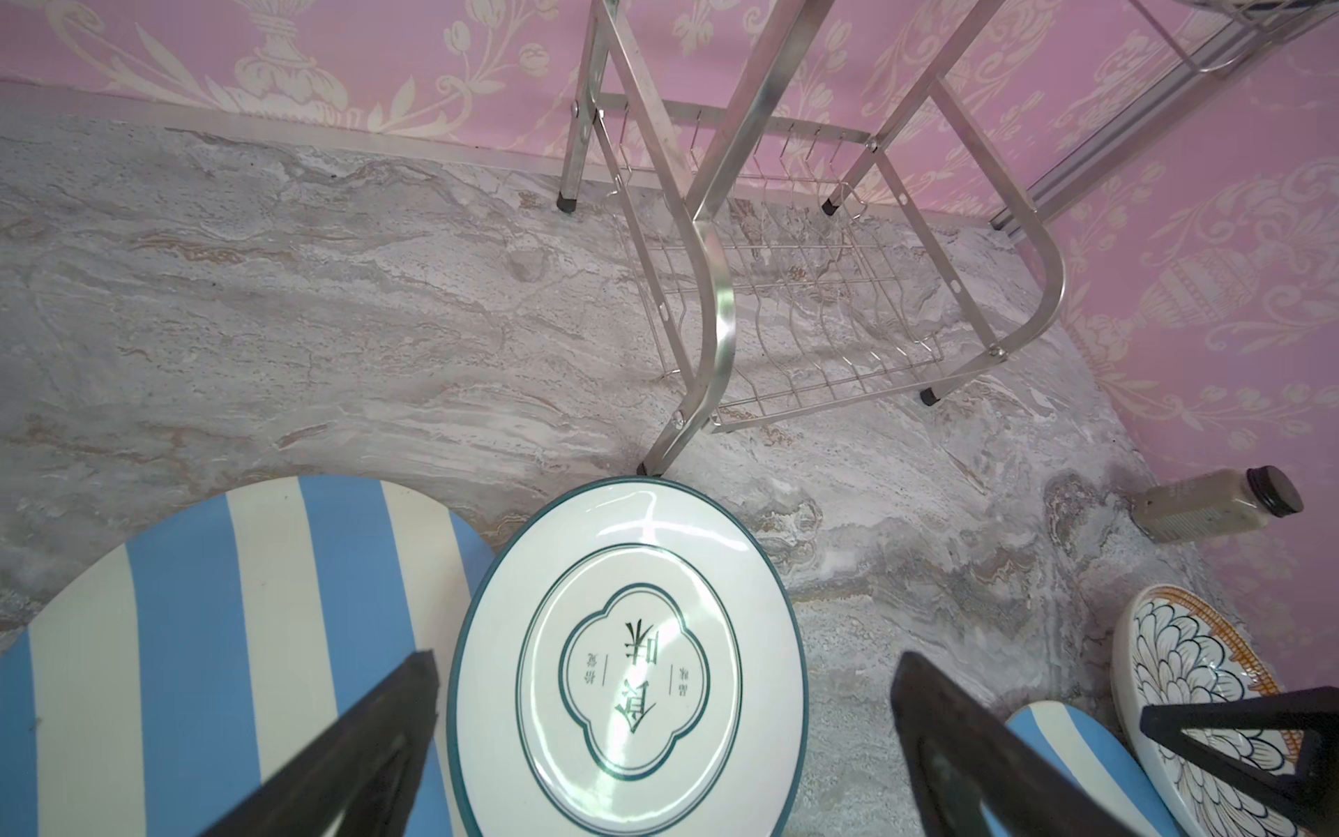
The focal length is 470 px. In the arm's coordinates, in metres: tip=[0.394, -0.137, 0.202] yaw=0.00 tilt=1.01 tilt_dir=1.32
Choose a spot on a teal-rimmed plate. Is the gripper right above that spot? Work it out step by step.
Teal-rimmed plate: pixel (630, 653)
Where the gripper would land: (533, 684)
Gap right in the picture: about 0.054 m
Gap up in the picture: about 0.014 m
Picture right, in the arm's axes = (cos(yaw), sin(yaw)) = (cos(0.00), sin(0.00)) = (1.000, 0.000)
Picture up, in the arm's axes = (-sin(yaw), cos(yaw)) = (0.000, 1.000)
Move = gap right * picture right + gap up * picture up = 0.054 * (1.000, 0.000) + 0.014 * (0.000, 1.000) = (0.054, 0.014) m
Goal = tip + move = (0.394, -0.137) + (0.054, 0.014) = (0.448, -0.123) m
Distance to move = sqrt(0.054^2 + 0.014^2) = 0.056 m
Lined up (within 0.02 m)? 0.056 >= 0.02, so no
